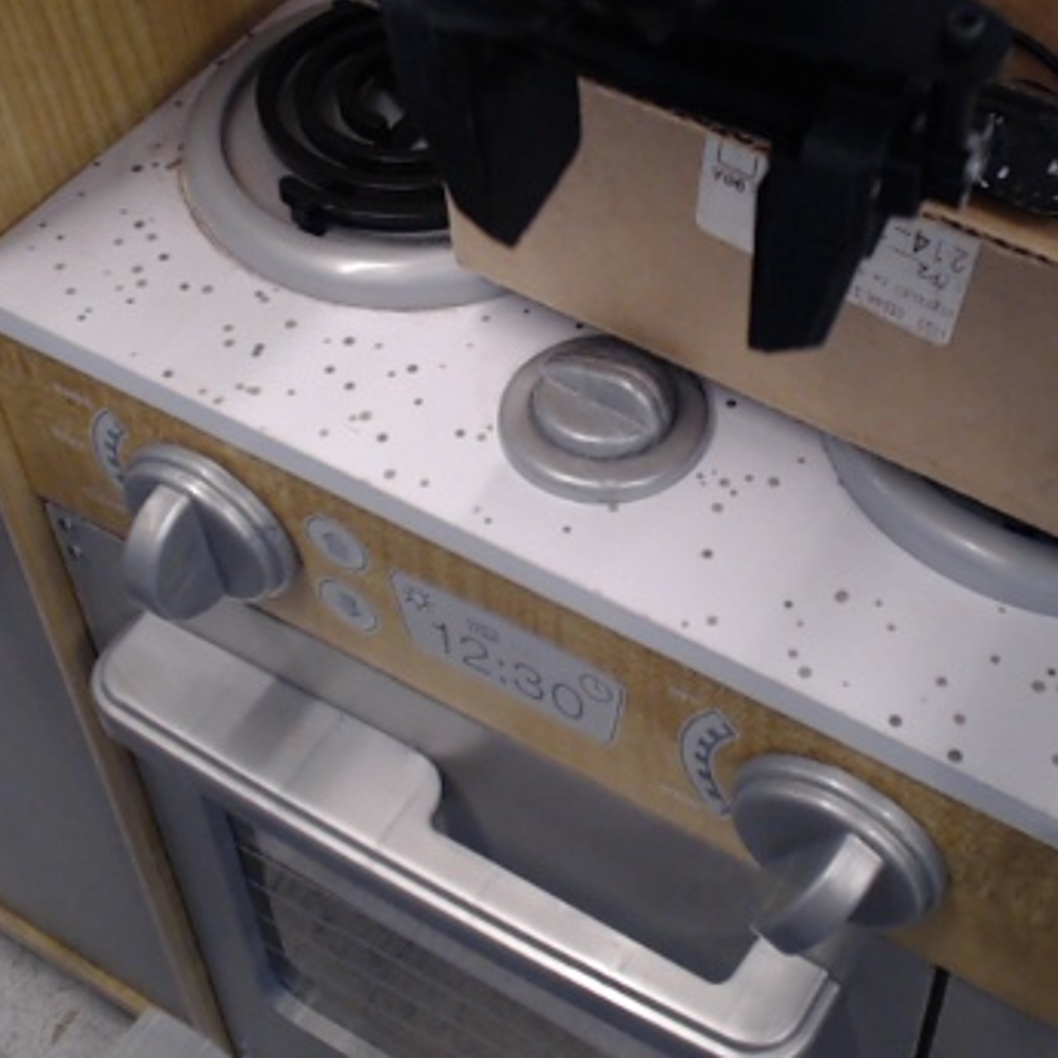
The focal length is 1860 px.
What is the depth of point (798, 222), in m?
0.26
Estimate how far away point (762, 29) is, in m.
0.24
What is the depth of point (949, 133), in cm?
25.1
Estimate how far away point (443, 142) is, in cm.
28.9
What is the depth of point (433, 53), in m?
0.27
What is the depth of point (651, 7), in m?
0.24
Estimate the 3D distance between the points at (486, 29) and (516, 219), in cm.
4.4
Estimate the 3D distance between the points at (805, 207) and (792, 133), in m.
0.01
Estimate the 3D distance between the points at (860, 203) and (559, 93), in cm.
7.0
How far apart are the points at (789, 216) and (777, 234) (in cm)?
0.5
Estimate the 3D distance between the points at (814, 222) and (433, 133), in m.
0.07
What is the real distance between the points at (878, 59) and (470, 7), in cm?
6.5
